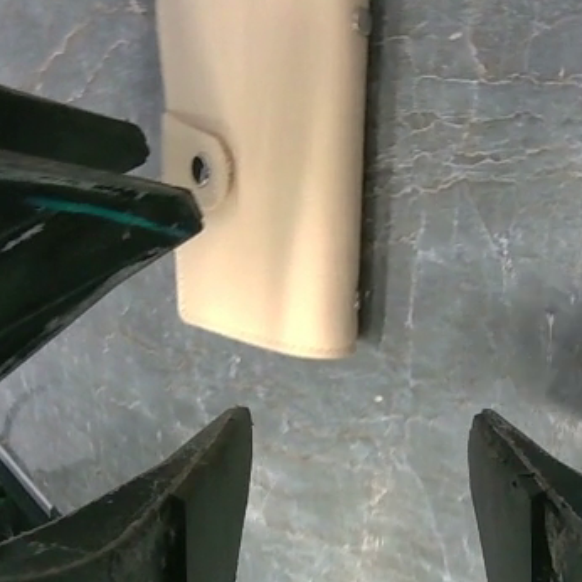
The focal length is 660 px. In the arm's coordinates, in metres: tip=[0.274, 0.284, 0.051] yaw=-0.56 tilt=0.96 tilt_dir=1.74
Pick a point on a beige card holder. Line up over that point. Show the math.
Beige card holder: at (263, 37)
Going straight down, the gripper lands at: (459, 387)
Error right in the image ≈ -0.048 m
Error up in the image ≈ 0.092 m
Image right, in the arm's axes = (cos(yaw), sin(yaw)) = (cos(-0.56), sin(-0.56)) = (0.847, -0.531)
Image up, in the arm's axes = (-sin(yaw), cos(yaw)) = (0.531, 0.847)
Move = error right × image right + error up × image up = -0.048 × (0.847, -0.531) + 0.092 × (0.531, 0.847) = (0.008, 0.103) m
Goal = tip + move = (0.274, 0.284) + (0.008, 0.103) = (0.282, 0.387) m
Distance to move = √(0.008² + 0.103²) = 0.103 m
Lined up before moving (within 0.02 m)? 0.103 ≥ 0.02, so no
